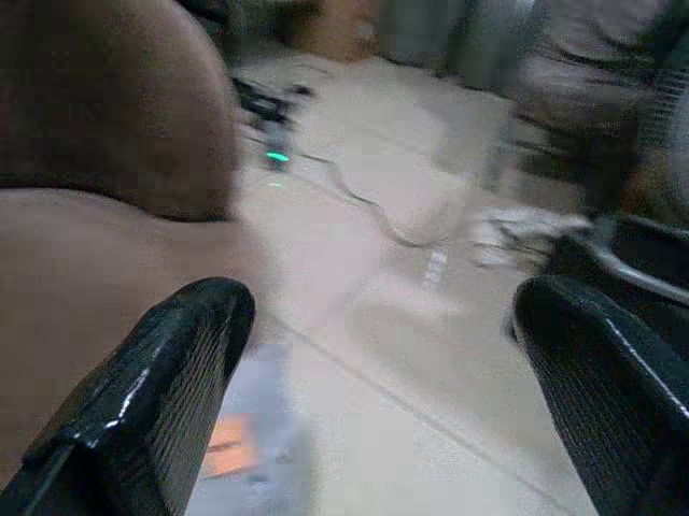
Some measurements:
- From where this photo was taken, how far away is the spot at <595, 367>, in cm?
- 7.2 cm
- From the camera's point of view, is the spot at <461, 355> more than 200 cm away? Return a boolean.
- false
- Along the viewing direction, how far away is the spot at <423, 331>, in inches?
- 42.0 in
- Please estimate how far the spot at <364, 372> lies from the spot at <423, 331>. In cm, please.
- 19.9 cm
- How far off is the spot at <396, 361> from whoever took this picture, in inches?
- 38.8 in
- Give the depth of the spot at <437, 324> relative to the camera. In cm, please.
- 109.3 cm
